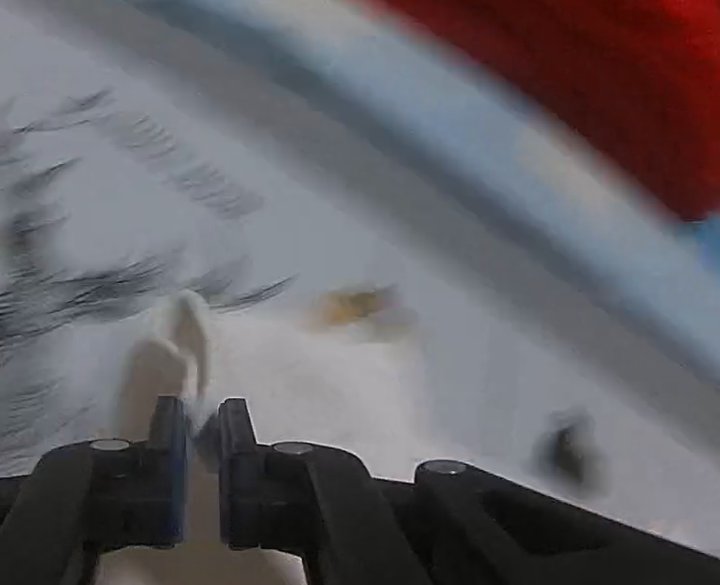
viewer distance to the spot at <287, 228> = 42 centimeters
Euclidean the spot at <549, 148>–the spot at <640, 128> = 12 centimeters
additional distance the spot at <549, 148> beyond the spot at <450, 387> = 24 centimeters
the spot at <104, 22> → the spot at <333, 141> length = 19 centimeters
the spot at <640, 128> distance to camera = 69 centimeters
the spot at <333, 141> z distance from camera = 50 centimeters
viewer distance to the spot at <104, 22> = 45 centimeters
